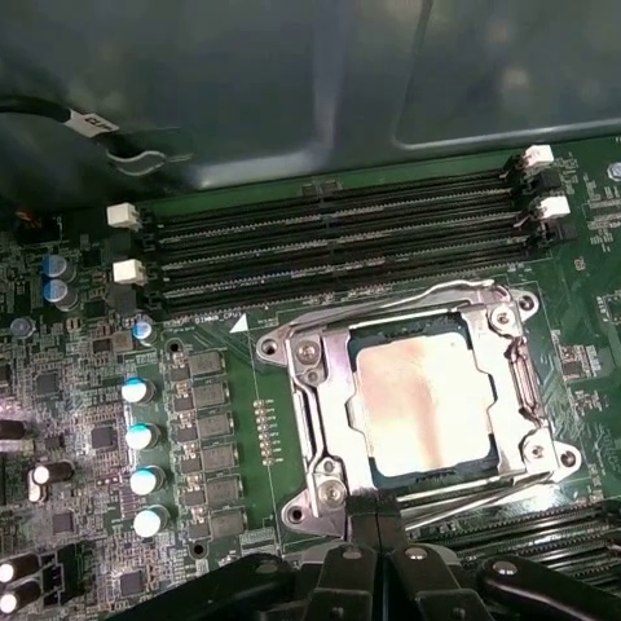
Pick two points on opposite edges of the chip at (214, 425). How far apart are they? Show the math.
Real size ≈ 1.1 cm
Endpoints: (198, 428), (231, 422)
Apparent size = √((231 − 198)² + (428 − 422)²) = 34 px
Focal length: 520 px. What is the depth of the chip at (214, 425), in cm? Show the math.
Depth = focal length × real size ÷ apparent size = 520 × 1.1 ÷ 34 = 16.8 cm
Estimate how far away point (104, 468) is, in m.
0.166
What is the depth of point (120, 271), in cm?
16.3
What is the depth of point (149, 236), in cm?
17.2
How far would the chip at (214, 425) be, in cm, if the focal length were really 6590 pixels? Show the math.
Depth = focal length × real size ÷ apparent size = 6590 × 1.1 ÷ 34 = 213.2 cm
